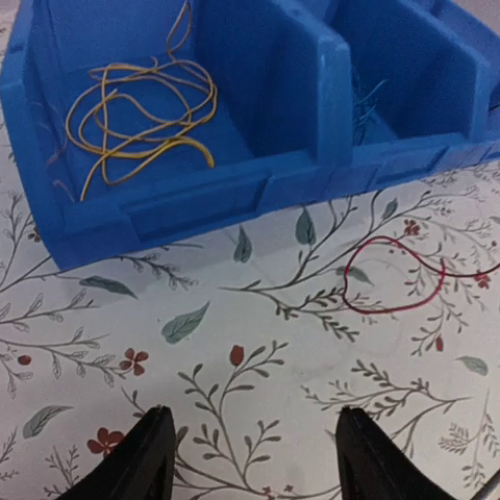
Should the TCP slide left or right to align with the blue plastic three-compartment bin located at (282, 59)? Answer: I'd say right.
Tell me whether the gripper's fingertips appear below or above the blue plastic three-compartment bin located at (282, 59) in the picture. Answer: The gripper's fingertips appear below the blue plastic three-compartment bin located at (282, 59) in the picture.
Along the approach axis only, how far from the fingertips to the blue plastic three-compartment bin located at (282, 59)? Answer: Close to 14.3 cm.
